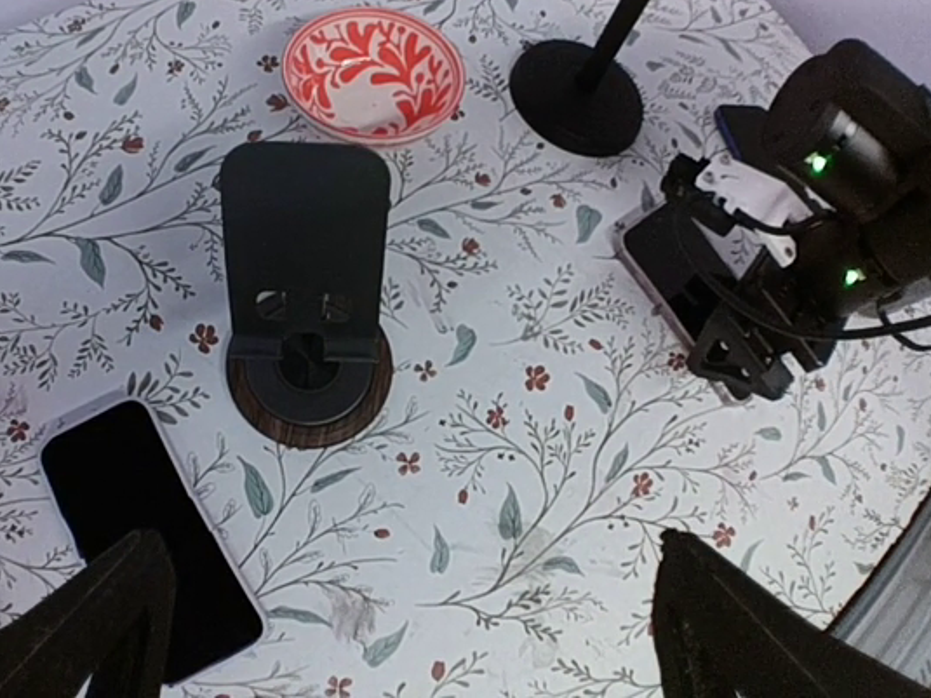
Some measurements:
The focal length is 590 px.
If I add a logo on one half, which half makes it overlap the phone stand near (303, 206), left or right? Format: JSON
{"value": "left"}

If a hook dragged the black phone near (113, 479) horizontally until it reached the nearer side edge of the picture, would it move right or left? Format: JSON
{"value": "left"}

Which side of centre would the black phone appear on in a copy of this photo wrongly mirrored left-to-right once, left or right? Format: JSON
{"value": "right"}

